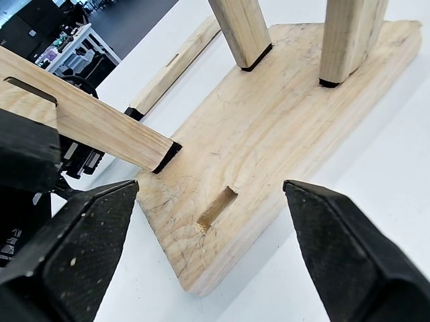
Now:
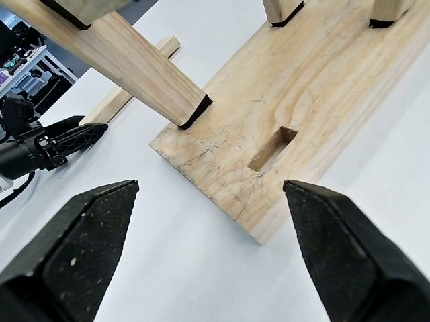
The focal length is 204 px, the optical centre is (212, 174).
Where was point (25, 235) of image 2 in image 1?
hidden
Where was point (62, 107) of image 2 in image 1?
[110, 87]
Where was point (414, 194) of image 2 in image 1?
out of view
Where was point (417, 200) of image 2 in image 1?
out of view
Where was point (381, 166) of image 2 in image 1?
out of view
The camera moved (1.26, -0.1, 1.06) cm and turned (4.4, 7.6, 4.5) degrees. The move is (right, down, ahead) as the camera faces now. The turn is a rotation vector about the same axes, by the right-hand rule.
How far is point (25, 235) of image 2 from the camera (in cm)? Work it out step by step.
Match in image 1: hidden, so can't triangulate
Depth by eye ~ 26.3 cm
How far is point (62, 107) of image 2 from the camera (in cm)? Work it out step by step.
Match in image 1: (110, 87)
Lens distortion: small
Without the rotation = (110, 87) rotated by (-4.4, -7.6, -4.5) degrees = (71, 108)
Disparity in x = 71 - 62 = 9 px, too small to triangulate
Depth by eye ~ 49.3 cm
